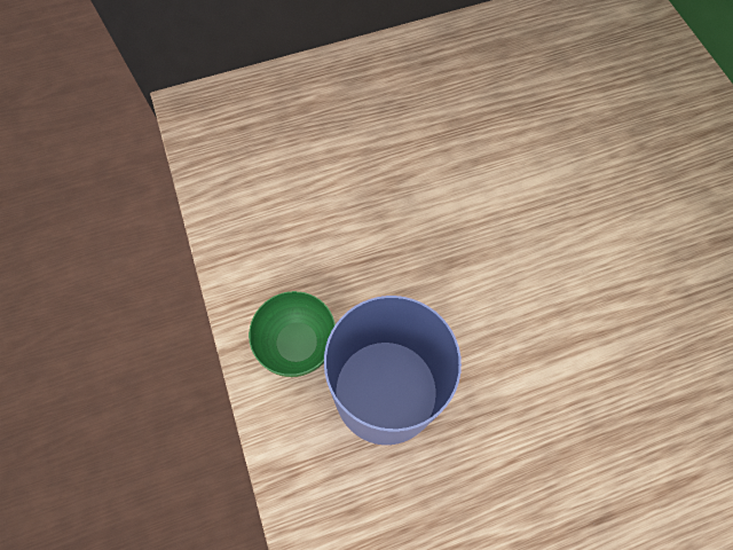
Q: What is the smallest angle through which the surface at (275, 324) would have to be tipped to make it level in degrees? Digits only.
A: 40
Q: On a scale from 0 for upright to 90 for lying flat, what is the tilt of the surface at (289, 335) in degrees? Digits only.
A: 90
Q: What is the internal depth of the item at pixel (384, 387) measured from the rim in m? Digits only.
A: 0.159
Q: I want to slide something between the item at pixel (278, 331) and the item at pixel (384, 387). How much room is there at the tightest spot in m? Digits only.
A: 0.012
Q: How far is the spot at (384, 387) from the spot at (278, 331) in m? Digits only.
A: 0.144
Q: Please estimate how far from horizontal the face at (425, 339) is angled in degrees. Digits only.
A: 90
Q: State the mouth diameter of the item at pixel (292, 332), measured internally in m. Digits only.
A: 0.096
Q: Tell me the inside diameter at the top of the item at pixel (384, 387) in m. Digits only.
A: 0.118
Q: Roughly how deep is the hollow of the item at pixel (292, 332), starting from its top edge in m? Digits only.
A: 0.043
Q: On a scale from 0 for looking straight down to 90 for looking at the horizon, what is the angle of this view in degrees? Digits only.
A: 22
